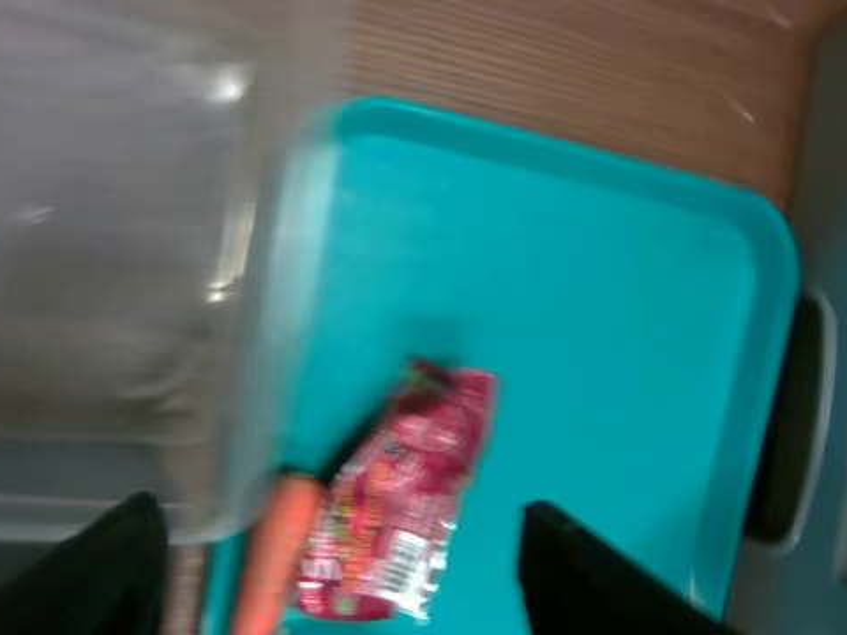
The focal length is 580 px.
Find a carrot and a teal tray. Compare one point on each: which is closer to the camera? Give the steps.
Carrot: pixel (284, 526), depth: about 25.5 cm
Teal tray: pixel (502, 249), depth: about 29.5 cm
Comparison: 25.5 < 29.5
Closer: carrot
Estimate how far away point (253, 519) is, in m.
0.264
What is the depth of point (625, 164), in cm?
29.4
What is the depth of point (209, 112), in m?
0.252
